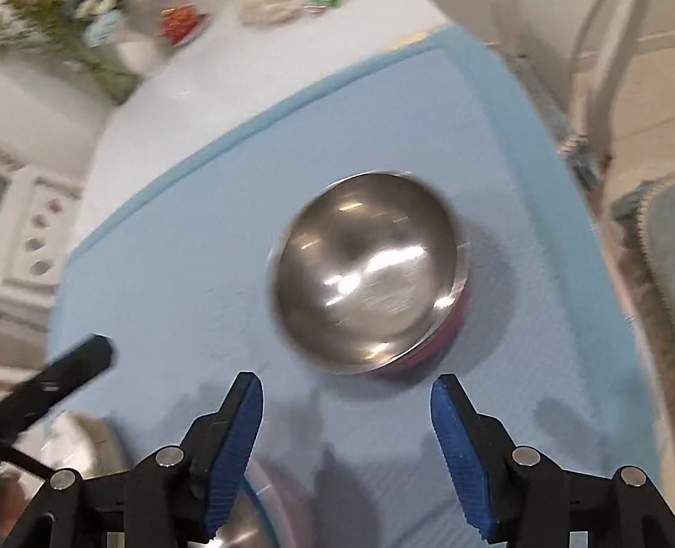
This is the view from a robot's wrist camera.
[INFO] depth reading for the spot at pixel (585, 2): 35.5 centimetres
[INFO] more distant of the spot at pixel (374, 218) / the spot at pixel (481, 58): the spot at pixel (481, 58)
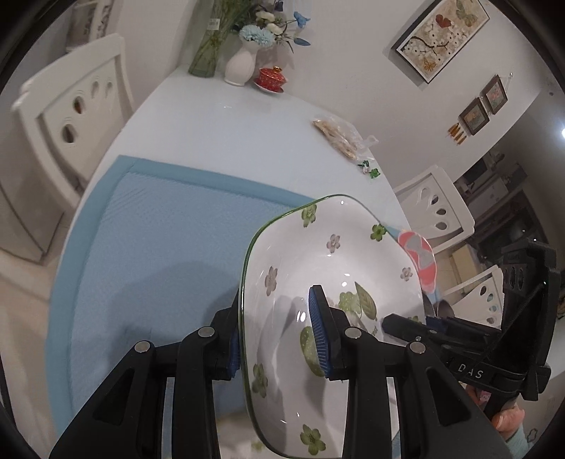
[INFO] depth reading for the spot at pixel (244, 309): 9.7 centimetres
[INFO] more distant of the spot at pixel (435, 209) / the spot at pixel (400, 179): the spot at pixel (400, 179)
